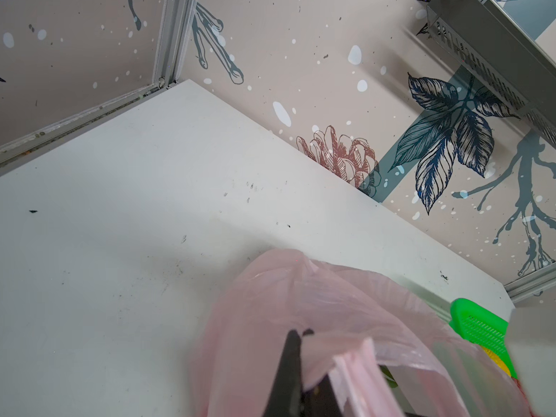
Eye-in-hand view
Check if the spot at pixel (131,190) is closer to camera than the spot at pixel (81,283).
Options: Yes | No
No

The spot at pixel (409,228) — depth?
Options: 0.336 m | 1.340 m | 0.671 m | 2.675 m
0.671 m

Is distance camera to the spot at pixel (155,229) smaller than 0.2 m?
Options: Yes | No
No

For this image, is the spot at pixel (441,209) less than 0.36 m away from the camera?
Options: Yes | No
No

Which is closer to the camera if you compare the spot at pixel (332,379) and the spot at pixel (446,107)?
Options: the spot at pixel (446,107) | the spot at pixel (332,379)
the spot at pixel (332,379)

